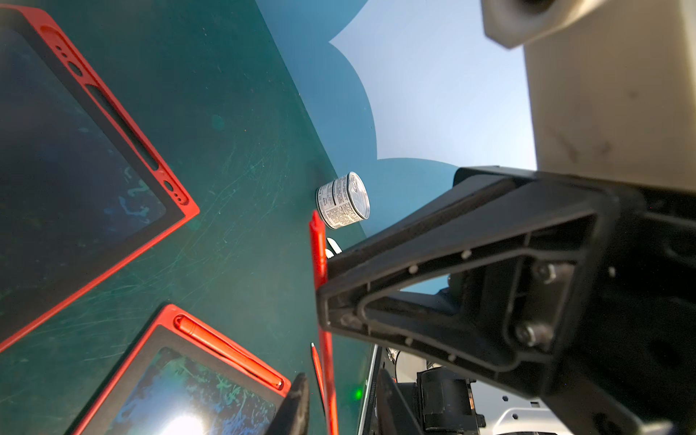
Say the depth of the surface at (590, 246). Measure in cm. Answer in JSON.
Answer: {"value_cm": 6.5}
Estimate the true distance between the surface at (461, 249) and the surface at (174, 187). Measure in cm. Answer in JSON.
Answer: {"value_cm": 21.4}
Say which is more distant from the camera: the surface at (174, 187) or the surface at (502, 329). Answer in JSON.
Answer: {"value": "surface at (174, 187)"}
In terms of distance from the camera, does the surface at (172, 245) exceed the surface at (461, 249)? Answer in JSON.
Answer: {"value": true}
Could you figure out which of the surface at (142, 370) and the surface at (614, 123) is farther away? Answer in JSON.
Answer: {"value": "surface at (142, 370)"}
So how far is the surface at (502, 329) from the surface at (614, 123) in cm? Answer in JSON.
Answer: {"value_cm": 6.4}
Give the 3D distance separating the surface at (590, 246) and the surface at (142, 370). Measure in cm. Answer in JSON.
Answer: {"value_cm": 22.1}
